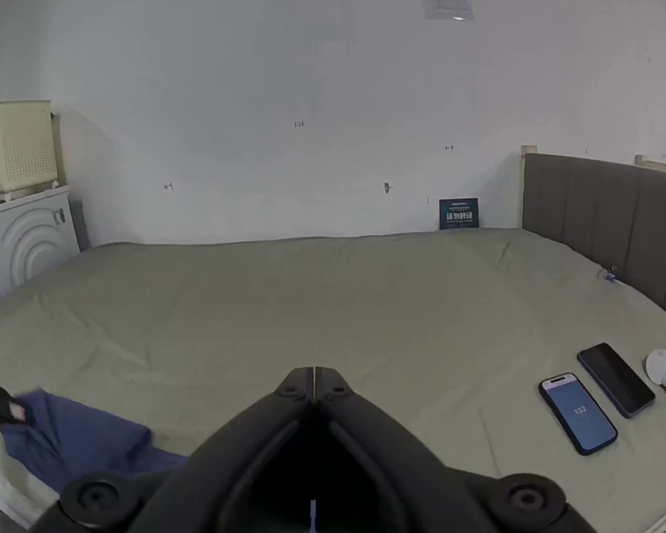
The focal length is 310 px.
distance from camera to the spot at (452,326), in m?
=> Roughly 0.581 metres from the viewpoint.
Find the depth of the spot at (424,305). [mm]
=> The camera is 667 millimetres from the spot at (424,305).
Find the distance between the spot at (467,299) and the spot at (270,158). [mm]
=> The distance is about 929 millimetres.
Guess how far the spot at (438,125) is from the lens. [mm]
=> I'd estimate 1125 millimetres.
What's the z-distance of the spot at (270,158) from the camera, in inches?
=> About 47.3 inches.
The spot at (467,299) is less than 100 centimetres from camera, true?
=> yes
